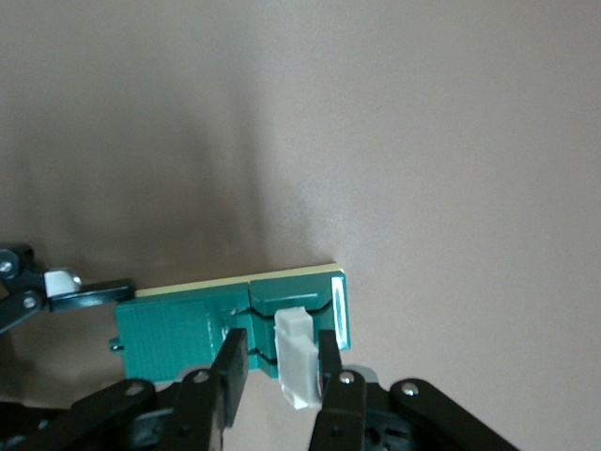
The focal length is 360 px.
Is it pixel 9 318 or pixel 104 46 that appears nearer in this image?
pixel 9 318

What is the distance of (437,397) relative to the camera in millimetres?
105

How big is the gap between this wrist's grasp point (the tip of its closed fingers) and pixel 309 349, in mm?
26

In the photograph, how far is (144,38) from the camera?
0.648ft

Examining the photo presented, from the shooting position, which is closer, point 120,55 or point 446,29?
point 120,55

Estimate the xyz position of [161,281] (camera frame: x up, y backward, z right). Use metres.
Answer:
(-0.032, -0.211, -0.082)

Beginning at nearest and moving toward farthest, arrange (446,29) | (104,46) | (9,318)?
(9,318), (104,46), (446,29)

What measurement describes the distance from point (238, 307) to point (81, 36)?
6.61 inches

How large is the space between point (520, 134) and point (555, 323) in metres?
0.131

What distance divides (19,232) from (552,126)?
0.328 m

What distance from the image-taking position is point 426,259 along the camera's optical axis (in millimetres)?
231

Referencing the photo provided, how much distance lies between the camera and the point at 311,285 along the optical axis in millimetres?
188

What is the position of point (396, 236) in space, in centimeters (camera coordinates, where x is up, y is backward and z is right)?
(-0.6, -22.7, 5.8)

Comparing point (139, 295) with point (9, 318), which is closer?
point (9, 318)

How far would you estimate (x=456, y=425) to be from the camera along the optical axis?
0.305 feet

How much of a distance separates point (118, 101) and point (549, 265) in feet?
0.944

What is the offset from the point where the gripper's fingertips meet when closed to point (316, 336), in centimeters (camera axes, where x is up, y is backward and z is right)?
(0.6, -1.3, 1.8)

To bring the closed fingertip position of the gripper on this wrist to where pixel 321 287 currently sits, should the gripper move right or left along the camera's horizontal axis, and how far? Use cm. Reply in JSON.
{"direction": "right", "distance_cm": 2.0}

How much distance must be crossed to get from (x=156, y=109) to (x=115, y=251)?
3.28 inches

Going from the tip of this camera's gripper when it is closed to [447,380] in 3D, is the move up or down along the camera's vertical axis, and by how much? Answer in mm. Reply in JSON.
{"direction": "down", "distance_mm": 43}

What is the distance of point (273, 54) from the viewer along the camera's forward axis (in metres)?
0.207

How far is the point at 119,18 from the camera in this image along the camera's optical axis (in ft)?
0.640

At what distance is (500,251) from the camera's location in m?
0.237

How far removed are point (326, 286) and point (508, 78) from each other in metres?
0.176

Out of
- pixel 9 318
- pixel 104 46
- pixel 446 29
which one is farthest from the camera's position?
pixel 446 29

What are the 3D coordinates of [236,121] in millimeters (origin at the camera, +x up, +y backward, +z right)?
(60, -208, -38)

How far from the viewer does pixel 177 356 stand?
18.6 cm
